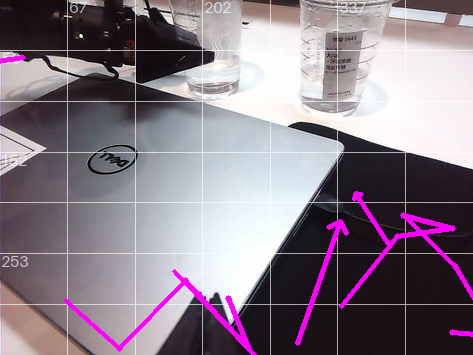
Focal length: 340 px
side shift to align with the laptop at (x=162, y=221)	1.8 inches left
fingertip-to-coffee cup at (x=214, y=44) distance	12.5 inches
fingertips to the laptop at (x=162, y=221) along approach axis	4.5 inches
